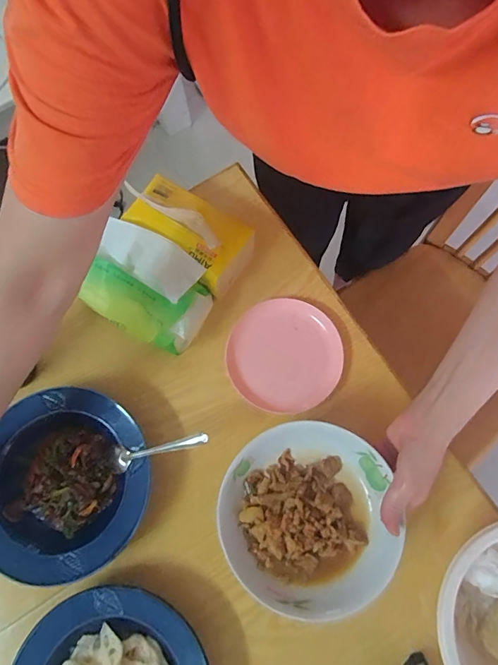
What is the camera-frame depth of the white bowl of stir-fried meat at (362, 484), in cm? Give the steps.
Opposite edges: (310, 421), (310, 622)
Real span across the view: about 20.6 cm
Span in the image = 622 - 421 = 201 px
Focal length: about 420 px
Depth = focal length * real span / span in the image = 420 * 20.6 / 201 = 43.0 cm
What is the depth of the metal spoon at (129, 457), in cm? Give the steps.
Opposite edges: (113, 467), (206, 434)
Real span across the view: about 11.4 cm
Span in the image = sqrt((206 - 113)^2 + (467 - 434)^2) = 99 px
Depth = focal length * real span / span in the image = 420 * 11.4 / 99 = 48.4 cm
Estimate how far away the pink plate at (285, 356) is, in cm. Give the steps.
Opposite edges: (225, 356), (344, 356)
Real span across the view: about 15.6 cm
Span in the image = 344 - 225 = 119 px
Depth = focal length * real span / span in the image = 420 * 15.6 / 119 = 55.1 cm
